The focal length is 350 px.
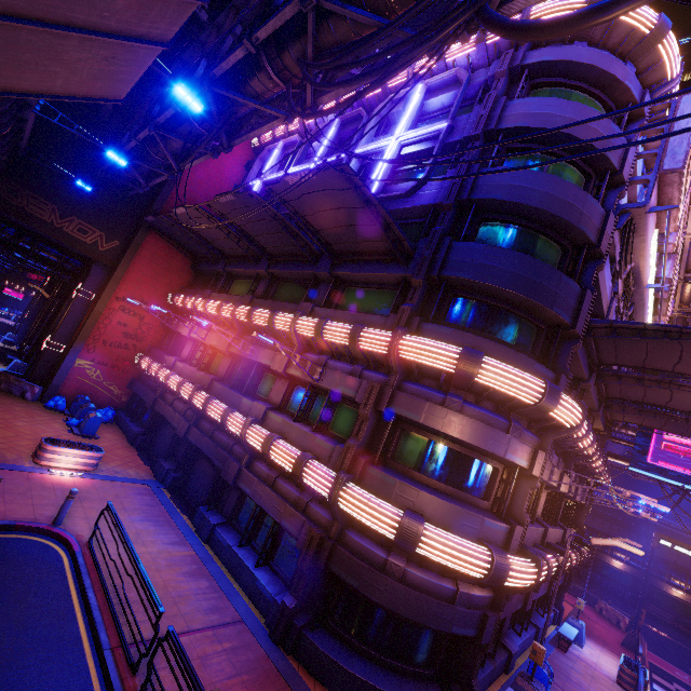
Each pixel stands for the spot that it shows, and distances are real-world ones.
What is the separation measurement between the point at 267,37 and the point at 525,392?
37.6 ft

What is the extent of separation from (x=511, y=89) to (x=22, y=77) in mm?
15002

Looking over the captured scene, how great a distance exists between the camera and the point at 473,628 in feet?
30.5

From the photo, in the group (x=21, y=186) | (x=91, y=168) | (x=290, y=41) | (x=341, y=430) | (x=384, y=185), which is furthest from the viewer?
(x=91, y=168)

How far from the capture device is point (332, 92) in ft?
29.9

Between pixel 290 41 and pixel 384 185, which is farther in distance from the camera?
pixel 384 185

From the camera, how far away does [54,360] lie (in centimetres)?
2239

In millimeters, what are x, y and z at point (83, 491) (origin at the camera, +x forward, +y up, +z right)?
(12969, -5491, -9828)

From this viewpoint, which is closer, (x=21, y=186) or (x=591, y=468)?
(x=591, y=468)

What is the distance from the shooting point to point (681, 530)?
126ft

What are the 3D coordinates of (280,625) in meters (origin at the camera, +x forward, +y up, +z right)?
(9.52, -7.72, -1.80)

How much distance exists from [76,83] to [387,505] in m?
11.4

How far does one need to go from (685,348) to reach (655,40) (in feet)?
35.2

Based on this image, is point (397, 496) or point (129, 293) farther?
point (129, 293)

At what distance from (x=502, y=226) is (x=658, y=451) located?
2386 cm

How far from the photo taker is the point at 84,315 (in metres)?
23.1

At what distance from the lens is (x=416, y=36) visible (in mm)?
6121

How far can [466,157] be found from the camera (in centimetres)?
1229

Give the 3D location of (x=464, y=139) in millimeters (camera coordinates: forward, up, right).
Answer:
(13148, 7827, 4540)

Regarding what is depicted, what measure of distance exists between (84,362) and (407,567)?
22.6 metres

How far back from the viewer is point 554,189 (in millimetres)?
11109

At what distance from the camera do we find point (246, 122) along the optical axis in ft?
42.1

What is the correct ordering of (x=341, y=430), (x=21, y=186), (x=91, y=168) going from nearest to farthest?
1. (x=341, y=430)
2. (x=21, y=186)
3. (x=91, y=168)
